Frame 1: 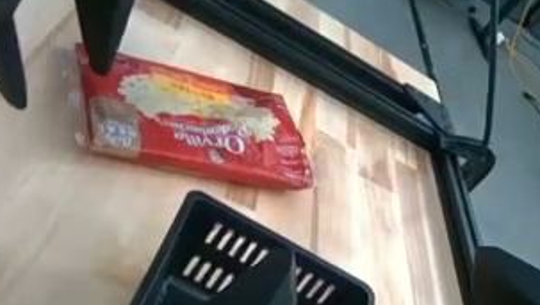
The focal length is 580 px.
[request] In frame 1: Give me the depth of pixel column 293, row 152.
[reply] 42.6 cm
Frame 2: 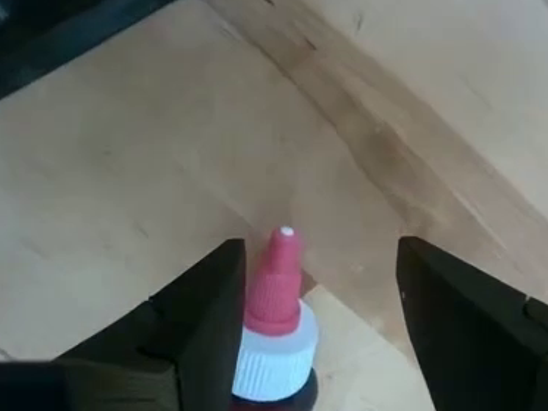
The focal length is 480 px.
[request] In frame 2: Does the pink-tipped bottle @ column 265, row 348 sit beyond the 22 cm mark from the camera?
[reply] no
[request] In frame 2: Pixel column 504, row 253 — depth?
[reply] 13.6 cm
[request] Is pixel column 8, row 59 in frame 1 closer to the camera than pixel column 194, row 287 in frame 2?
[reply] no
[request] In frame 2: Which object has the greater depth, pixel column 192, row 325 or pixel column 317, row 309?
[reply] pixel column 317, row 309
